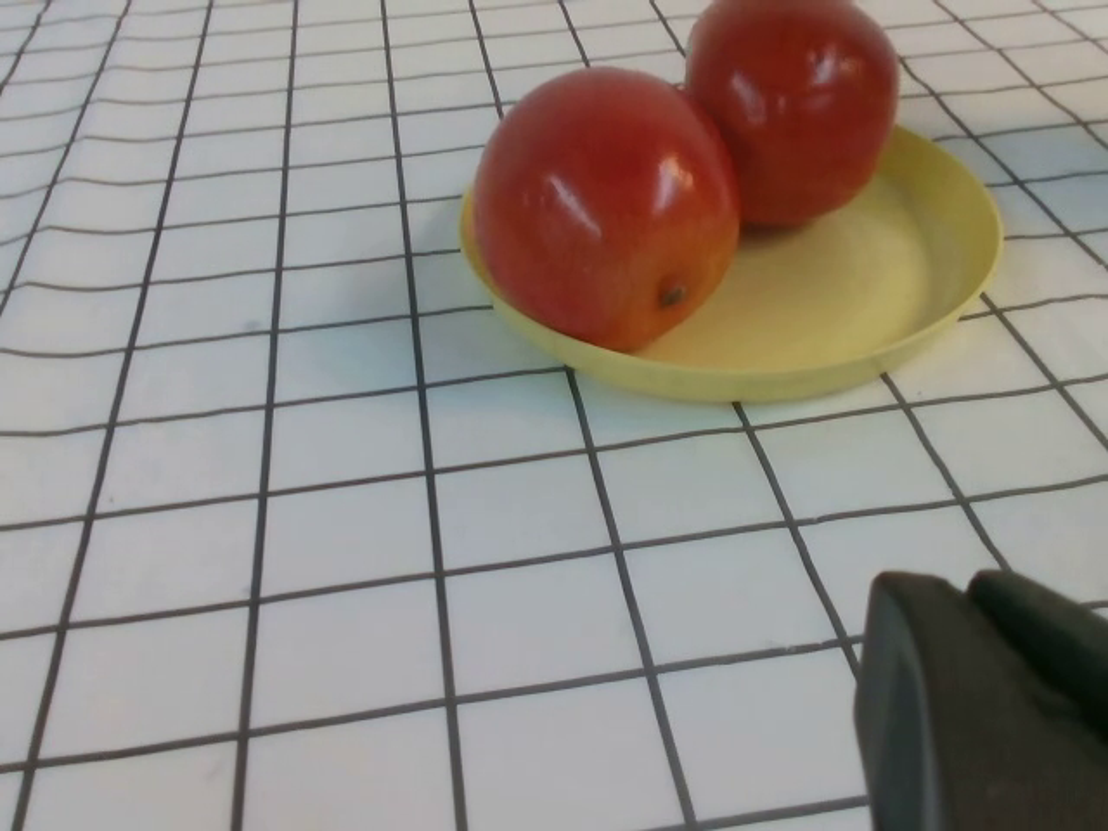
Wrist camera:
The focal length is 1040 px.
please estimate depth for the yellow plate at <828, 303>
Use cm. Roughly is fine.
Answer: About 34cm from the camera.
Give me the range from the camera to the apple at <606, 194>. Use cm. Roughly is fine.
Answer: Close to 28cm.
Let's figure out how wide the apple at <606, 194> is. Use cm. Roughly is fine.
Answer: Best guess: 8cm.
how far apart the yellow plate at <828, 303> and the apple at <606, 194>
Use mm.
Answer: 100mm or so.
